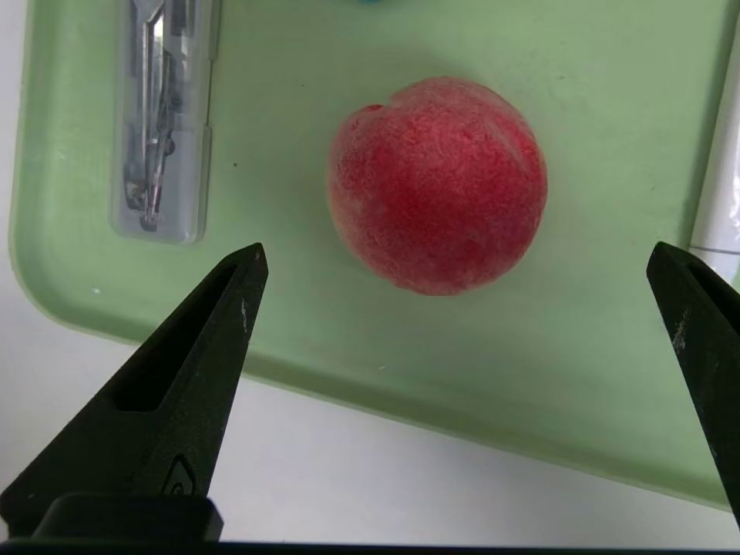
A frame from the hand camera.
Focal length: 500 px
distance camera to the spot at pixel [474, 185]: 0.132 meters
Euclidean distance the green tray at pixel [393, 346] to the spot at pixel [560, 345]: 0.071 meters
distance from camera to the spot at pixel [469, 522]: 0.225 meters
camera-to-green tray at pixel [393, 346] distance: 0.217 meters
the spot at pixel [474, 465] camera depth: 0.220 meters
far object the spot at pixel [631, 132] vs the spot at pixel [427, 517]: The spot at pixel [427, 517]
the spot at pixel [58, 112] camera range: 0.227 meters
